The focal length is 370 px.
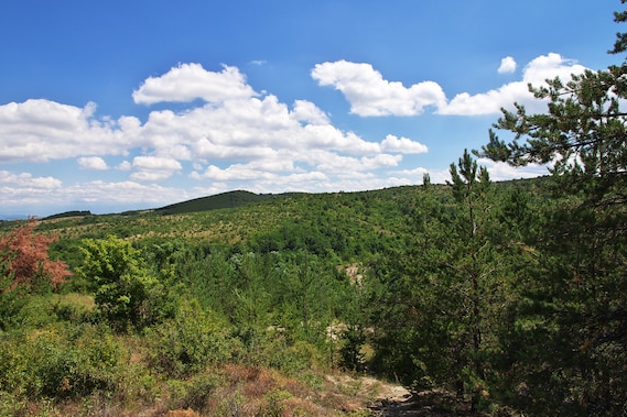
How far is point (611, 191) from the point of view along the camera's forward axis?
6754mm

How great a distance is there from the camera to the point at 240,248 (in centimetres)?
7775

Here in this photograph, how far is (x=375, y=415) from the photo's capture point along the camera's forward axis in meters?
10.8

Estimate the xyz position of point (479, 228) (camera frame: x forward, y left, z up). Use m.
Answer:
(11.01, -4.92, -0.59)

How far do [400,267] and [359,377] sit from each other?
9.37 m

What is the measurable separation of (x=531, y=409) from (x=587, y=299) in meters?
2.30

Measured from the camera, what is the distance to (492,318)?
10652 mm

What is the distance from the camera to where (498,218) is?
41.7ft

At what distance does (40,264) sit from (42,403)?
16.9 metres

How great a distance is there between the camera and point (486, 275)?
11.2m

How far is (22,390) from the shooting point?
7278 mm

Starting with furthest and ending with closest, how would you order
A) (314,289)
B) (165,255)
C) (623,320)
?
(314,289) → (165,255) → (623,320)

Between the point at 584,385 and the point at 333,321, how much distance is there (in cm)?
3365

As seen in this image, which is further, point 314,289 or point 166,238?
point 166,238

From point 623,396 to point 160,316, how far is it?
17865 mm

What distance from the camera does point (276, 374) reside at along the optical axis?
11.2 m

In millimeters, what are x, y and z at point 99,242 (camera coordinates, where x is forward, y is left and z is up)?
(17284, 9846, -1583)

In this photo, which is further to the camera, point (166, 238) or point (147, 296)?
point (166, 238)

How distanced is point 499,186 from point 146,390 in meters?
12.9

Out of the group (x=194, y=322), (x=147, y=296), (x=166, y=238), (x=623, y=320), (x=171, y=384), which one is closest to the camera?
(x=623, y=320)

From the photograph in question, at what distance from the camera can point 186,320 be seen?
1233 cm

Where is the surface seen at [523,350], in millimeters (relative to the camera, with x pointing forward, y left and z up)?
(7074, -4012, -2712)
